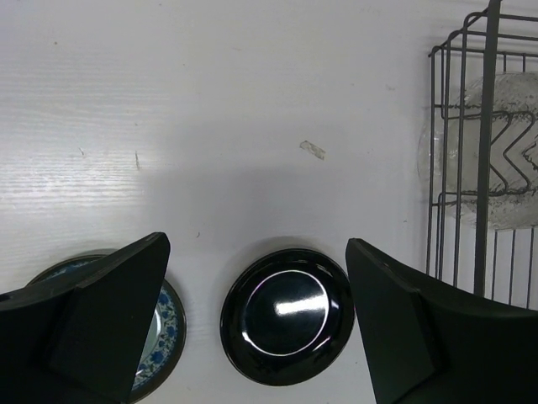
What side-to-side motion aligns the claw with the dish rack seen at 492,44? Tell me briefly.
For the dish rack seen at 492,44: 184mm to the right.
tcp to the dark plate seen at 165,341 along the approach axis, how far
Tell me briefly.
The dark plate seen at 165,341: 18mm.
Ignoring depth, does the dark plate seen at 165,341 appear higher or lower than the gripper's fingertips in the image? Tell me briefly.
In the image, the dark plate seen at 165,341 appears lower than the gripper's fingertips.
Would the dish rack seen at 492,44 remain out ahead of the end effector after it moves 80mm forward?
Yes
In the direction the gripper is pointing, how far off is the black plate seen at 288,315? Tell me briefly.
Estimated 52mm.
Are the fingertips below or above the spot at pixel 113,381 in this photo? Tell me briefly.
In the photo, the fingertips are above the spot at pixel 113,381.
